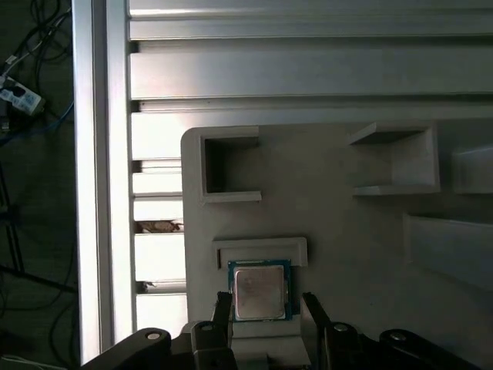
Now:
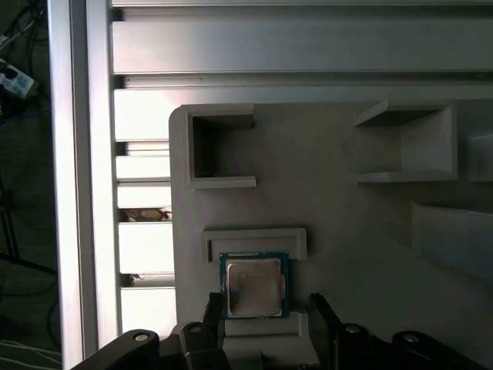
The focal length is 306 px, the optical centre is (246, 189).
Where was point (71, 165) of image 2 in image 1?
[91, 181]
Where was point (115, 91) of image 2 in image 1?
[132, 114]
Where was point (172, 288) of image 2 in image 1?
[184, 294]
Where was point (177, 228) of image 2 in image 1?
[189, 238]
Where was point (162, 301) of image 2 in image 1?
[175, 306]
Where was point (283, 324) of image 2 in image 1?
[287, 326]
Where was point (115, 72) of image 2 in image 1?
[132, 97]
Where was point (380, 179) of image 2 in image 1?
[372, 192]
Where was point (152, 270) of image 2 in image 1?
[164, 277]
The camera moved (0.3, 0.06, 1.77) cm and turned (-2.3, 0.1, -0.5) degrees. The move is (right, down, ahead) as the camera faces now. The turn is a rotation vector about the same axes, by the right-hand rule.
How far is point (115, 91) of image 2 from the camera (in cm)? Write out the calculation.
Match in image 1: (132, 114)
Lens distortion: small
Without the rotation = (132, 114) rotated by (2.3, -0.1, 0.5) degrees = (131, 100)
Shift in x = 131 − 115 = 16 px
Pixels from centre = 131 − 246 = -115 px
Depth = (focal length × move right − pixels from centre × move ahead) / shift = (306 × 0.3 − (-115) × 1.77) / 16 = (91.8 − (-203.55)) / 16 = 295.35 / 16 = 18.5 cm
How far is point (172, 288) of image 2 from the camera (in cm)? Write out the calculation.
Match in image 1: (184, 294)
Lens distortion: small
Without the rotation = (184, 294) rotated by (2.3, -0.1, 0.5) degrees = (183, 280)
Shift in x = 183 − 172 = 11 px
Pixels from centre = 183 − 246 = -63 px
Depth = (focal length × move right − pixels from centre × move ahead) / shift = (306 × 0.3 − (-63) × 1.77) / 11 = (91.8 − (-111.51)) / 11 = 203.31 / 11 = 18.5 cm
